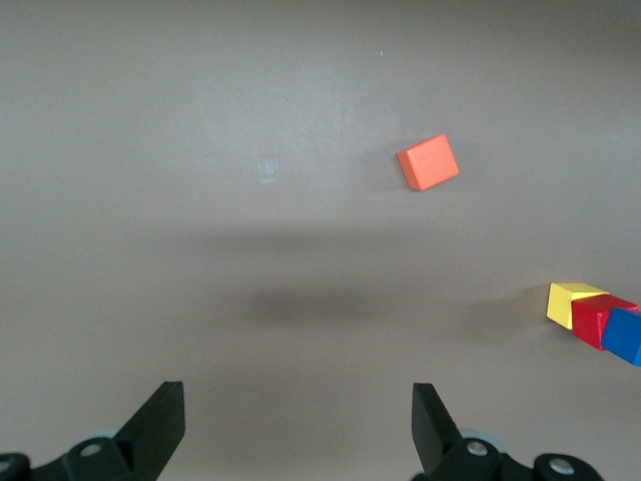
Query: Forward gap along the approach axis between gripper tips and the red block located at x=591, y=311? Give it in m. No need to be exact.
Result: It's 0.29 m.
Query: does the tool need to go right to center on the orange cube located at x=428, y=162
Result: Yep.
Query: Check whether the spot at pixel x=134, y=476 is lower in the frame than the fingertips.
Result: Yep.
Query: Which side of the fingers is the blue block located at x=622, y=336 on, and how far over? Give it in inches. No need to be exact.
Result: For the blue block located at x=622, y=336: 13 in right.
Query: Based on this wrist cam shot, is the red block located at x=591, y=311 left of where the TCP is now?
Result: Nope.
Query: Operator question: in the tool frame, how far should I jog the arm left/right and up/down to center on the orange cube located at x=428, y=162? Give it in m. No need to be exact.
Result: To line the gripper up with the orange cube located at x=428, y=162 in its own frame, it should move 0.13 m right and 0.13 m up.
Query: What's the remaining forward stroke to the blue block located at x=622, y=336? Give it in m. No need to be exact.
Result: Roughly 0.26 m ahead of the tips.
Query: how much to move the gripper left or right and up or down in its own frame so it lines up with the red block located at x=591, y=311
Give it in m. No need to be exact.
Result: The alignment correction needed for the red block located at x=591, y=311 in the gripper's frame is 0.33 m right and 0.04 m down.
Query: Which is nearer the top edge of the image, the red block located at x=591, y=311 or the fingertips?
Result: The red block located at x=591, y=311 is nearer the top of the image than the fingertips.
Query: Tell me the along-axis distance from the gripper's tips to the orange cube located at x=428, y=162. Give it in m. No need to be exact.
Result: 0.29 m forward.
